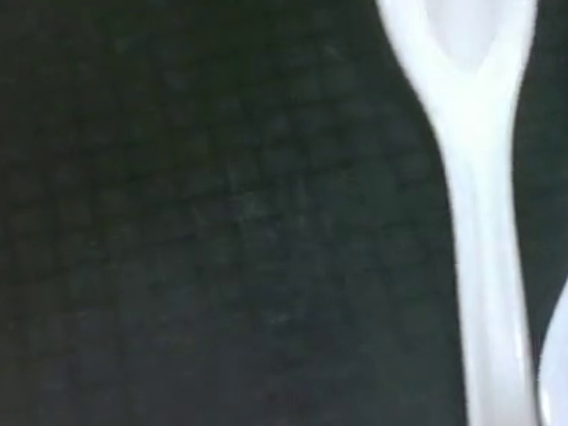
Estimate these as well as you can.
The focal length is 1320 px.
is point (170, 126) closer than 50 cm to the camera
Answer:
yep
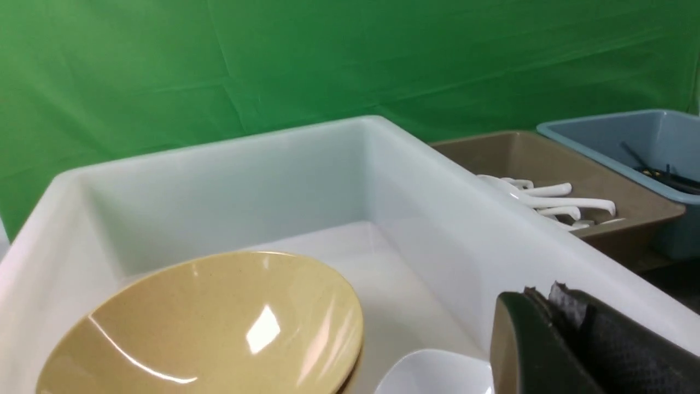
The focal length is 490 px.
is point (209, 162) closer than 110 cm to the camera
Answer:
yep
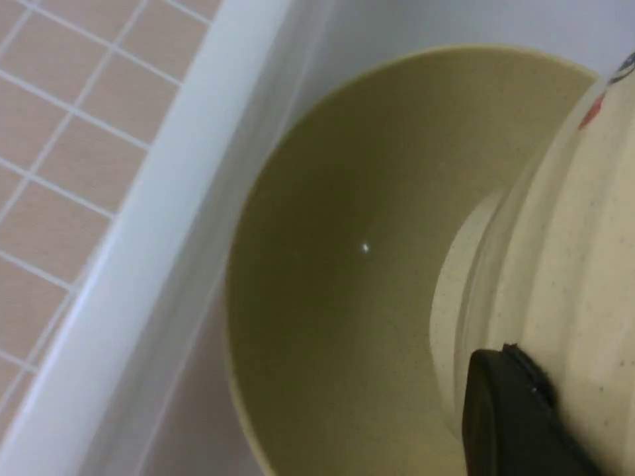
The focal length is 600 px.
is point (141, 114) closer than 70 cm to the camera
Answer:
yep
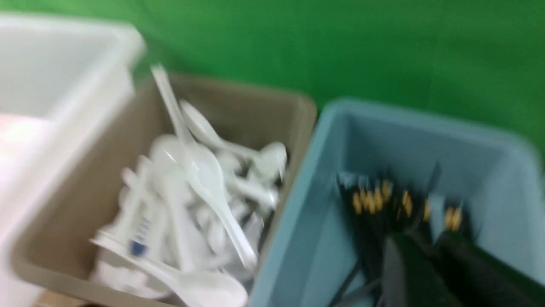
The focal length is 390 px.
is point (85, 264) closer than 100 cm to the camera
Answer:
yep
